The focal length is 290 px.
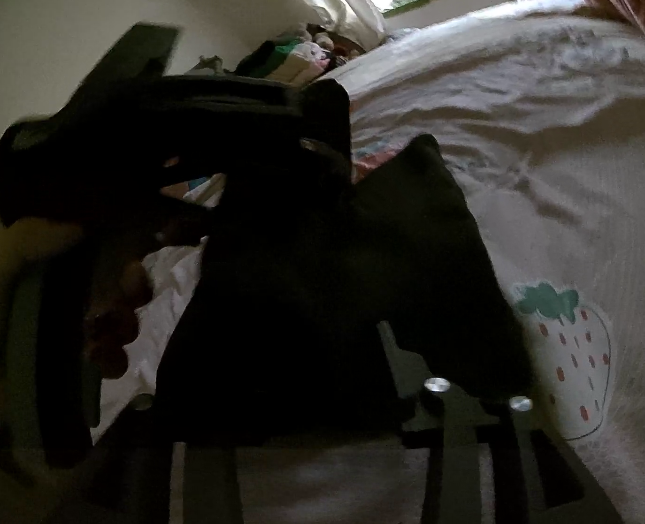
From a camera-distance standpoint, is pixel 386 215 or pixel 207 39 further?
pixel 207 39

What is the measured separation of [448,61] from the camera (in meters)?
0.38

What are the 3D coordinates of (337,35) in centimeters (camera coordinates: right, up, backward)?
(10.2, 184.3, -181.4)

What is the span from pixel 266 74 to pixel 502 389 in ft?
6.20

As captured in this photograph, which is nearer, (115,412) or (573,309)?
(573,309)

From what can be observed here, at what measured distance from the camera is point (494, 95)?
24.5 centimetres

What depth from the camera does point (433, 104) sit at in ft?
1.00

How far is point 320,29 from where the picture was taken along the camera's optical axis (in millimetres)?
1824

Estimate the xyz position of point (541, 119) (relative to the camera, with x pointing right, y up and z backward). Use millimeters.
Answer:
(190, 124, -174)

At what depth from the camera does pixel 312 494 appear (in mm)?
101

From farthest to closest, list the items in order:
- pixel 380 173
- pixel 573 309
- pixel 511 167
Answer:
1. pixel 380 173
2. pixel 511 167
3. pixel 573 309

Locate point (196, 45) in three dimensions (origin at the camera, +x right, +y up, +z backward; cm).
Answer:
(-99.1, 166.6, -159.7)

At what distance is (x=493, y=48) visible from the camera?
0.34m

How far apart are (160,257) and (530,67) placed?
79.8 cm

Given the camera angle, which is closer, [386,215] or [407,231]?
[407,231]

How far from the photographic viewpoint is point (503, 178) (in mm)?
177

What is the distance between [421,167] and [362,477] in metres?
0.20

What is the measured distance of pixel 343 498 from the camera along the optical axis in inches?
3.69

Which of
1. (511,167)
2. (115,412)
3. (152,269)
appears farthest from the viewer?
(152,269)

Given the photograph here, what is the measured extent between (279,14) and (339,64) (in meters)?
1.11

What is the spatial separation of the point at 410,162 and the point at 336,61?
1.80 metres

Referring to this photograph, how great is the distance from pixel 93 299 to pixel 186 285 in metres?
0.34

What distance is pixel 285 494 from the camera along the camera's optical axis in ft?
0.35
